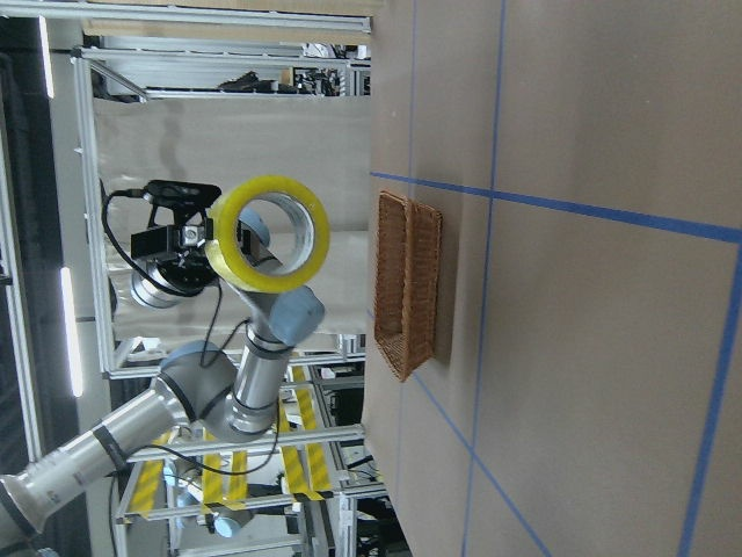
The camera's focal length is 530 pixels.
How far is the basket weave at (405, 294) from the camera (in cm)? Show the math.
True size ≈ 32.3 cm
Opposite edges: (401, 381), (410, 200)
Size in pixels = sqrt((410 - 401)^2 + (381 - 200)^2) = 181 px
Depth = focal length * true size / size in pixels = 530 * 32.3 / 181 = 94.6 cm
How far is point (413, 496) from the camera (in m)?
1.119
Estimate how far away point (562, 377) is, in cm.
57.2
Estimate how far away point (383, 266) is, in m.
1.113
